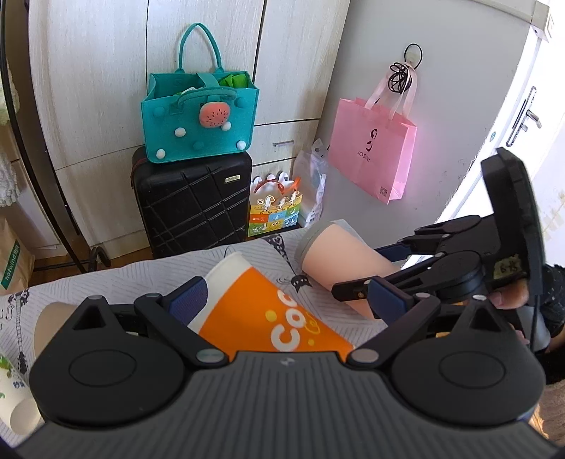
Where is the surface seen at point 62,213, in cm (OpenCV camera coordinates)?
(-92.5, -1.6, 80.1)

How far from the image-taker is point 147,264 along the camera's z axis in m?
0.261

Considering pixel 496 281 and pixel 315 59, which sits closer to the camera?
pixel 496 281

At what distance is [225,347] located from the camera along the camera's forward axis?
0.164 meters

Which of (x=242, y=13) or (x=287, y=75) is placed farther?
(x=287, y=75)

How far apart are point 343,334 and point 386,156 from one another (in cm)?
63.2

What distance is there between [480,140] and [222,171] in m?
0.710

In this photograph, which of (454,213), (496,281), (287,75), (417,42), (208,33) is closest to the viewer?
(496,281)

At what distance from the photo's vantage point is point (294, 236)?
0.334 metres

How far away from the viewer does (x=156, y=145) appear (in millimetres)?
589

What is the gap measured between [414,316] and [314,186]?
1070mm

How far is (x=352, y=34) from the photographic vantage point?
0.806m

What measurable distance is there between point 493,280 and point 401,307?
10.5 cm

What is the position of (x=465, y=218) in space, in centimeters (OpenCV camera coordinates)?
(17.9, 0.1, 21.8)

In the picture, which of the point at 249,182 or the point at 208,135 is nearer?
the point at 208,135

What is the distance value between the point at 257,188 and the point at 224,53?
1.958 ft

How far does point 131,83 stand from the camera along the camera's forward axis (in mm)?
578

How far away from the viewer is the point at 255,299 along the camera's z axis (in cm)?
18.1

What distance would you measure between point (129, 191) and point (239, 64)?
57.0cm

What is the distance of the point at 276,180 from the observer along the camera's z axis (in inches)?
46.08

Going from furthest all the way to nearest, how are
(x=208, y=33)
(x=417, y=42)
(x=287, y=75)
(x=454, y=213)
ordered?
1. (x=287, y=75)
2. (x=454, y=213)
3. (x=417, y=42)
4. (x=208, y=33)

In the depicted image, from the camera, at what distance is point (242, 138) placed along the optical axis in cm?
70.5

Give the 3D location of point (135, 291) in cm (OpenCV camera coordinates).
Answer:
(-15.5, 7.6, 23.3)
